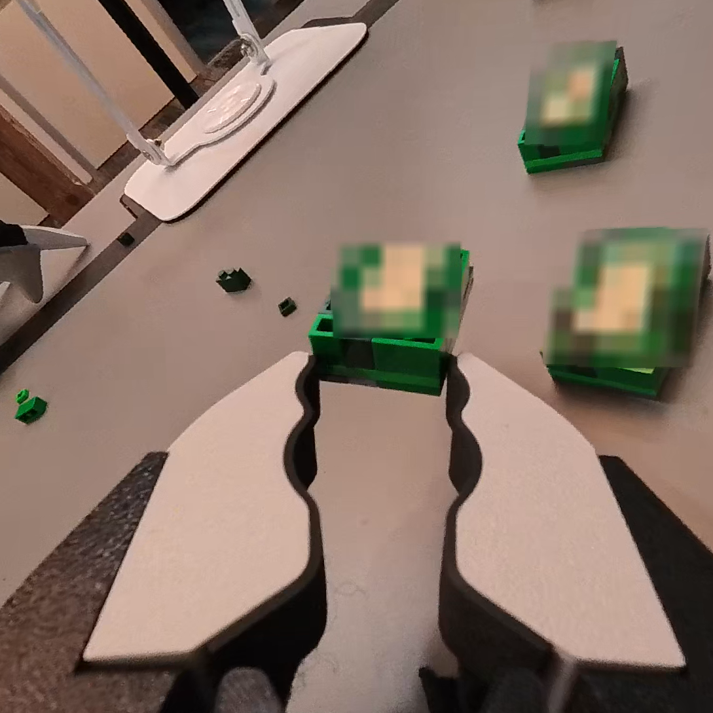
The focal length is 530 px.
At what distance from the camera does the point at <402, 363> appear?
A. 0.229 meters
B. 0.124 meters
B

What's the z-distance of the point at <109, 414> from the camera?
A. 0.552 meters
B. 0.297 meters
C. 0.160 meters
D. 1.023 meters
B

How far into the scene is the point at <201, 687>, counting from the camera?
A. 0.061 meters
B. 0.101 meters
A

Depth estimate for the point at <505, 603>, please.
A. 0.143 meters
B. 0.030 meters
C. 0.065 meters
C

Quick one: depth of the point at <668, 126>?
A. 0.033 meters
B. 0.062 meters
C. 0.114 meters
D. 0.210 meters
D

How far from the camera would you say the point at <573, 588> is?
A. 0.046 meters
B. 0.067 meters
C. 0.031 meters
B

